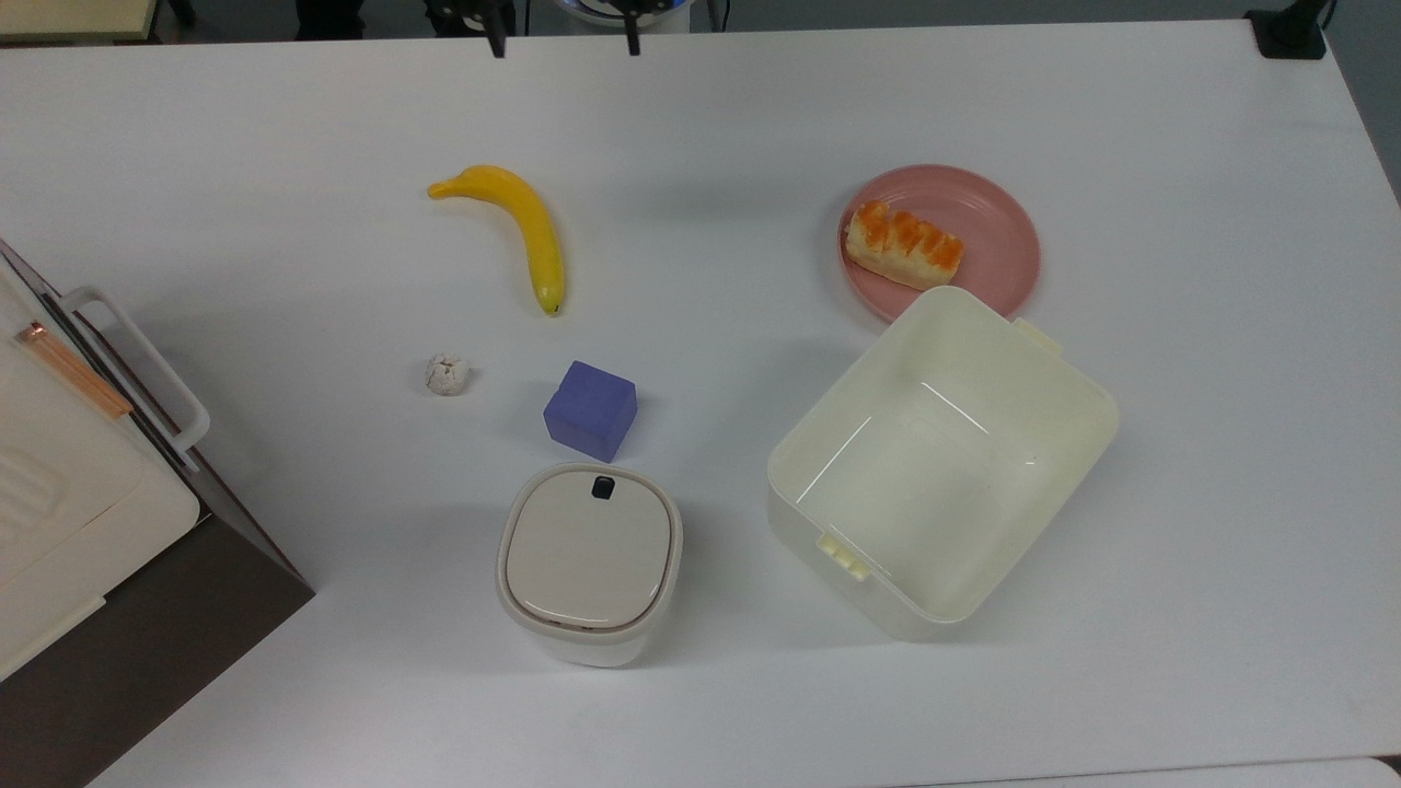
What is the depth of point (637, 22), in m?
0.64
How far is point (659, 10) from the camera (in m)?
0.62
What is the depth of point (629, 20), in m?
0.63
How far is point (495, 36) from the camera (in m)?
0.65
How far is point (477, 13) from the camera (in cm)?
62.6
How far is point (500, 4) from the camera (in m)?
0.61
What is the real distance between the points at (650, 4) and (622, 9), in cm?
1.9
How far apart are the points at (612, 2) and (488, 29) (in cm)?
9.0
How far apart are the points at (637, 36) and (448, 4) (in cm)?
12.3
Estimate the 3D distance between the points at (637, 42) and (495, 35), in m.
0.09
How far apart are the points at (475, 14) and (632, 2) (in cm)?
10.2
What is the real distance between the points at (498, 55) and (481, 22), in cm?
3.4
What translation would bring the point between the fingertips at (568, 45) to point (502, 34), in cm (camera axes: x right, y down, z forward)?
-4.3, -0.4, -1.0
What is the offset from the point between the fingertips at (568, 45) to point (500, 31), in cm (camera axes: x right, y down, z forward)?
-4.4, -0.4, -1.5
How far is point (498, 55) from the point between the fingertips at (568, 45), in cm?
4.8
